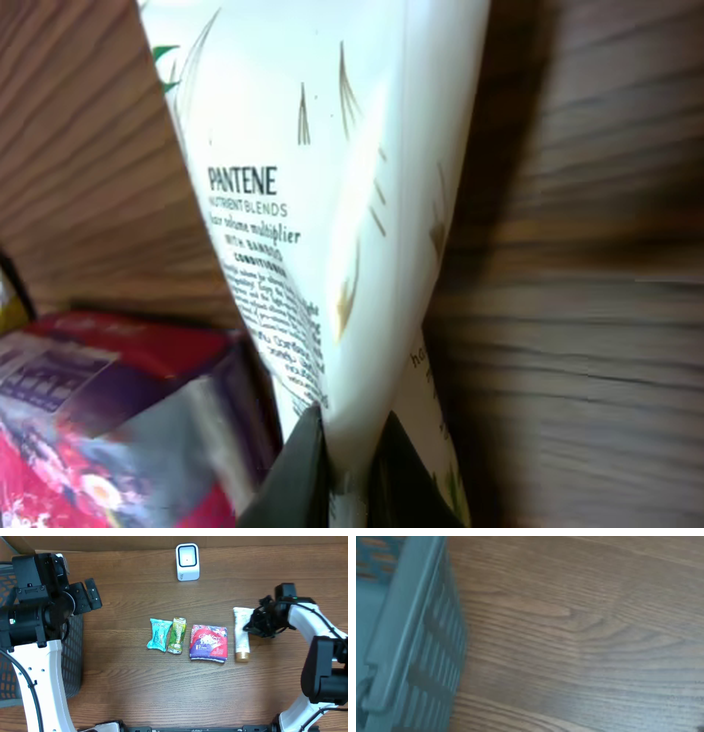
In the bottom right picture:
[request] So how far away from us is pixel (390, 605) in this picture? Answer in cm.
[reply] 18.6 cm
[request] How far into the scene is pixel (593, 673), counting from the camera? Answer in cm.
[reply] 45.1 cm
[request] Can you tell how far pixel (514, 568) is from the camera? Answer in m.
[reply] 0.493 m
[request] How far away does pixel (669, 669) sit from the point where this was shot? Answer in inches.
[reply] 17.6 in
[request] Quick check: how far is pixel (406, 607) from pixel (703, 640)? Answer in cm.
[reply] 36.6 cm
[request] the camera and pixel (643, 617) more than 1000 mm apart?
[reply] no
